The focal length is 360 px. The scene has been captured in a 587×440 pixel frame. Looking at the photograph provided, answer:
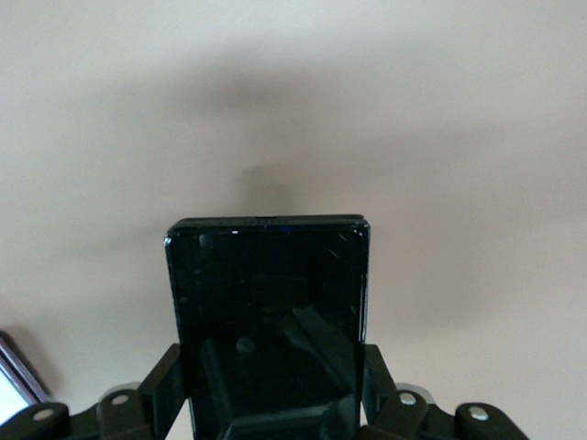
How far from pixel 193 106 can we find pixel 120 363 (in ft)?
0.689

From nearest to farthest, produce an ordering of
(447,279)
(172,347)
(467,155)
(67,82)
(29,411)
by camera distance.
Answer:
(29,411), (172,347), (67,82), (467,155), (447,279)

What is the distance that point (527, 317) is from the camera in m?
0.286

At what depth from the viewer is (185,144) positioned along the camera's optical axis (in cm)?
20.4

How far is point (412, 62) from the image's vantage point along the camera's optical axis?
0.630 ft

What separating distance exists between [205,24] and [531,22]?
170mm

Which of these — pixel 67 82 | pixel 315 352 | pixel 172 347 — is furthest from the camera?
pixel 67 82

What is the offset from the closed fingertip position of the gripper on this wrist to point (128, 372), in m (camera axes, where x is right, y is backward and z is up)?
(-0.124, -0.119, -0.057)

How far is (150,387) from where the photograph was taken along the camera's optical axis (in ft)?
0.395

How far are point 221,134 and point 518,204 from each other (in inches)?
7.83

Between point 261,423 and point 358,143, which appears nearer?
point 261,423

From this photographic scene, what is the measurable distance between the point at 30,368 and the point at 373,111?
316 millimetres

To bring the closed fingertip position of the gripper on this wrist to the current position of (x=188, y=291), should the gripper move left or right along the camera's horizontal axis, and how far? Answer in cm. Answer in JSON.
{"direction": "left", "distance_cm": 2.7}

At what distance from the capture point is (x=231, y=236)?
116 mm

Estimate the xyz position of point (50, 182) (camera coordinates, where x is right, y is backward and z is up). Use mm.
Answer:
(-146, -209, 24)

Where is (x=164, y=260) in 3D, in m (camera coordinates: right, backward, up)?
(-0.088, -0.238, -0.025)

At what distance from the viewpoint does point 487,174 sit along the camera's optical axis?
226mm

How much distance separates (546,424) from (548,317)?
0.152m

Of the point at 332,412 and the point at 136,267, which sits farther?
the point at 136,267

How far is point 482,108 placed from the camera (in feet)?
0.676

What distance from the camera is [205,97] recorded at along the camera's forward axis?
7.61 inches

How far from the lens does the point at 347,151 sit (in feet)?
0.698

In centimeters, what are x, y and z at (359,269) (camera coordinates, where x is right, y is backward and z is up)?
(2.1, -12.2, -1.6)

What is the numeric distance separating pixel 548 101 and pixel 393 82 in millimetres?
95

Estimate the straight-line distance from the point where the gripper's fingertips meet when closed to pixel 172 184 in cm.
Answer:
11.9

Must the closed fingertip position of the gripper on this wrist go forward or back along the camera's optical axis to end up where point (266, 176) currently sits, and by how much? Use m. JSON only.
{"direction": "forward", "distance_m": 0.052}

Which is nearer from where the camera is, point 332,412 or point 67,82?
point 332,412
